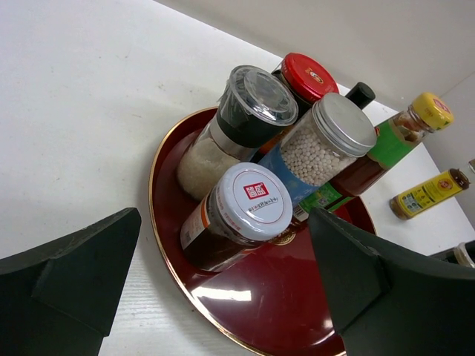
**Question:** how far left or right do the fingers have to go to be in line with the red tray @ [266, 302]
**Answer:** 38 millimeters right

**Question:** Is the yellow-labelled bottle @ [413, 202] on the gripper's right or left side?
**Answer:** right

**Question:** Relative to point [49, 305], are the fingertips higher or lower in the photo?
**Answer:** higher

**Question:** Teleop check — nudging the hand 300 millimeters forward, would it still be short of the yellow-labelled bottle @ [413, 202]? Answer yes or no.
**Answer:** no

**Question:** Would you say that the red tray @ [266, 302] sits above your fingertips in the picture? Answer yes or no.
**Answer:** no

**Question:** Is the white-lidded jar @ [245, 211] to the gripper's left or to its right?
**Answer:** right

